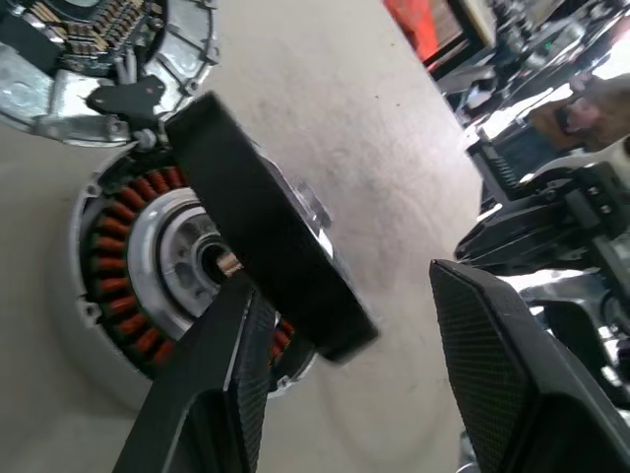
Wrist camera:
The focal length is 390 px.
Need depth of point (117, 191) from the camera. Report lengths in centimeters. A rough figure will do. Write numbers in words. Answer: twelve centimetres
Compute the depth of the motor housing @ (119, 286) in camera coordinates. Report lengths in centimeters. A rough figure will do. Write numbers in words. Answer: eleven centimetres
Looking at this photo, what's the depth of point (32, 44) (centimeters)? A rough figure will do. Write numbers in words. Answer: ten centimetres
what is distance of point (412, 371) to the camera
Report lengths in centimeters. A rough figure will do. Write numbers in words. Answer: twenty-four centimetres
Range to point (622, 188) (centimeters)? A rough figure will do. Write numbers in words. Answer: eighteen centimetres
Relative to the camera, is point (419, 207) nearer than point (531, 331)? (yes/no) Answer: no
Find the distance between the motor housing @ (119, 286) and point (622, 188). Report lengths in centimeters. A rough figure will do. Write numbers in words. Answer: twenty-two centimetres
